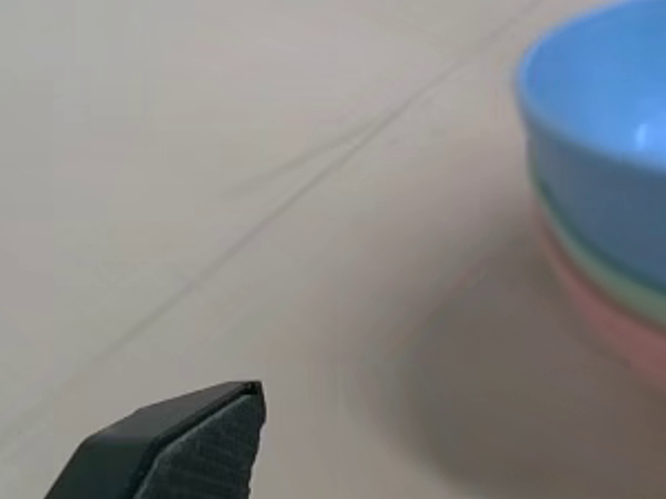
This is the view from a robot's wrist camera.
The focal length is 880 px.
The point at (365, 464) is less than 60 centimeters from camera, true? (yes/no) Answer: yes
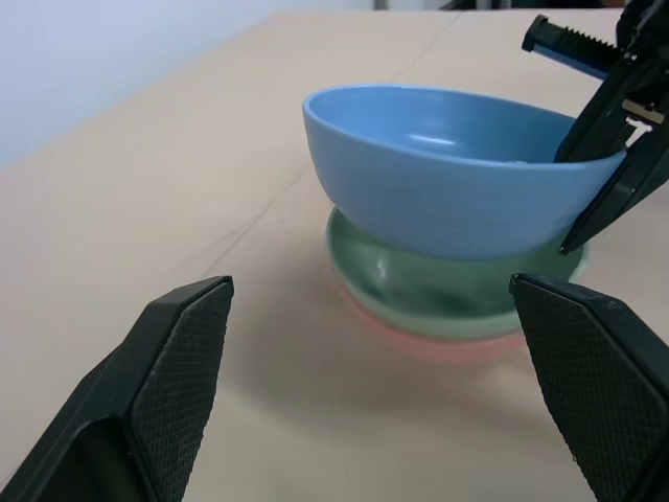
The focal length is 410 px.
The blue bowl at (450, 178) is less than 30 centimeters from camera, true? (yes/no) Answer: yes
